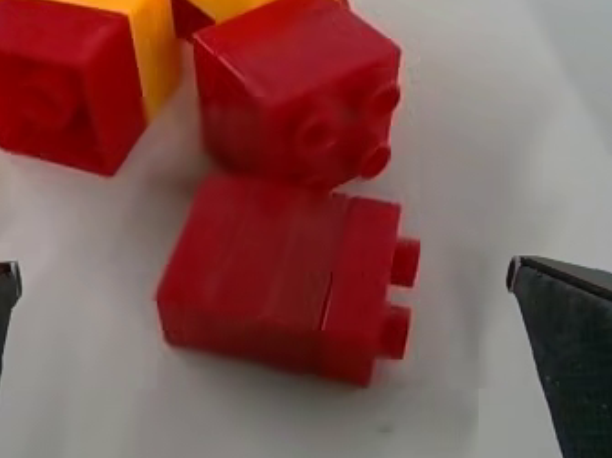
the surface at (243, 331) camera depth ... 0.118 metres
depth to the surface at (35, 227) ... 0.144 metres
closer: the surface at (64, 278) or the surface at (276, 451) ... the surface at (276, 451)
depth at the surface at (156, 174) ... 0.155 metres
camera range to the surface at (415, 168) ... 0.159 metres
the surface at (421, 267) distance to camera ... 0.141 metres
